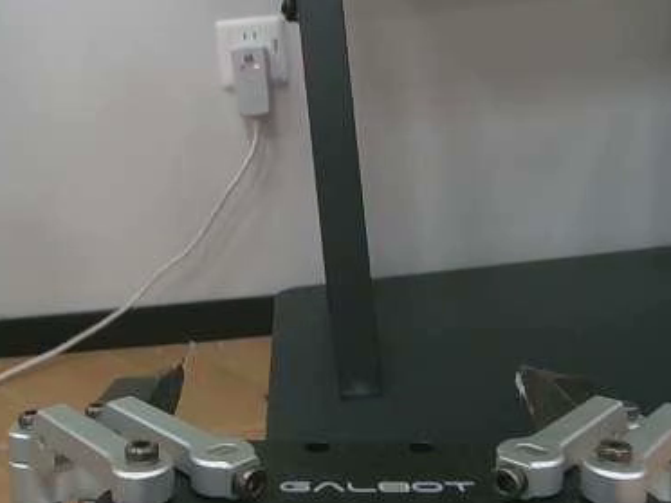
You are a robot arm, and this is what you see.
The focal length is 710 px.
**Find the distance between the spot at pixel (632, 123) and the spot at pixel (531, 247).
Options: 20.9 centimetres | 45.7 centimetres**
20.9 centimetres

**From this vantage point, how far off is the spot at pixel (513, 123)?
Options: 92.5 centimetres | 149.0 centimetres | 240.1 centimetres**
92.5 centimetres

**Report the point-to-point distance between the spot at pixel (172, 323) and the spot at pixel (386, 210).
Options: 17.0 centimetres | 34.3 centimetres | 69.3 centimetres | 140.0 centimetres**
34.3 centimetres

